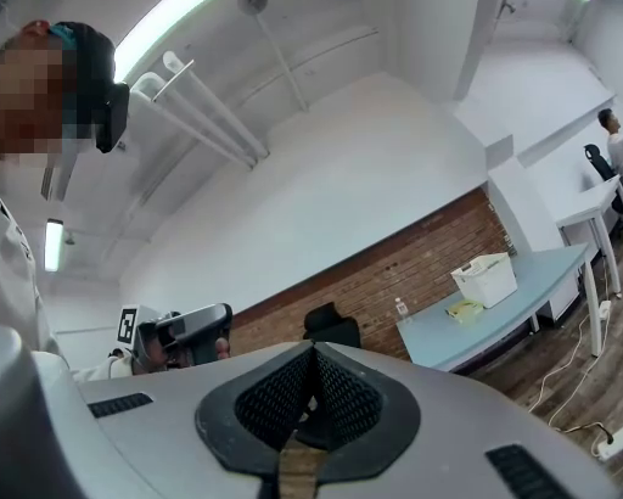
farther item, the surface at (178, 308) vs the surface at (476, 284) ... surface at (178, 308)
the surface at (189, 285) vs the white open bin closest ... white open bin
